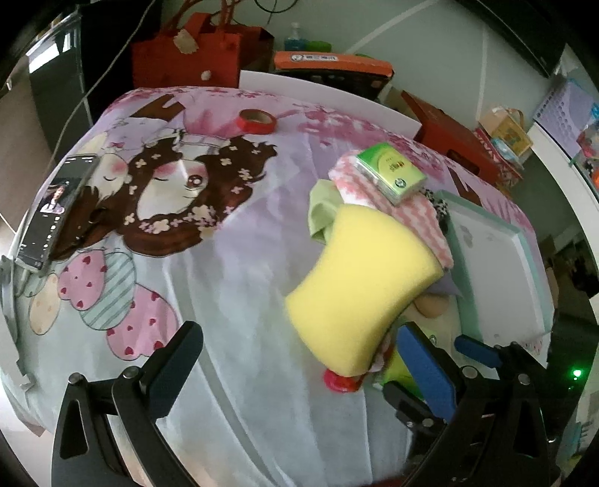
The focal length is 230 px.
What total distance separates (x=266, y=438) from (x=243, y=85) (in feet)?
1.79

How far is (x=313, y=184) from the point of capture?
248 mm

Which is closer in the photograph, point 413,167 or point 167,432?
point 167,432

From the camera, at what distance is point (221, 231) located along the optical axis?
7.68 inches

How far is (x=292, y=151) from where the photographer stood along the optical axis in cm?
27.2

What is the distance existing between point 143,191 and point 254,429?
0.24 metres

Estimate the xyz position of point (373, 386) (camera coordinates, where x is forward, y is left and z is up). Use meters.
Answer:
(0.158, -0.061, -0.103)

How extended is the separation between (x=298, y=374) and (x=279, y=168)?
0.21 meters

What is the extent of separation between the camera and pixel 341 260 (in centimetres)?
13.2

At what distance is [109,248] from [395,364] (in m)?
0.26

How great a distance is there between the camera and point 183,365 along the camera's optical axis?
0.265ft

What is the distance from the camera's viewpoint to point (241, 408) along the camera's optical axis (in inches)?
5.20

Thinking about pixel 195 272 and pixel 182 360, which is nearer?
pixel 182 360

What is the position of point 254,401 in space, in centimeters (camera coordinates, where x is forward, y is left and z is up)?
(13.7, 3.1, -10.0)

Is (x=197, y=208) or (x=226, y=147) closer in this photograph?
(x=197, y=208)

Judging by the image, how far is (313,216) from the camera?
20.6 cm

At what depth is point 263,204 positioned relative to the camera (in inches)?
8.59
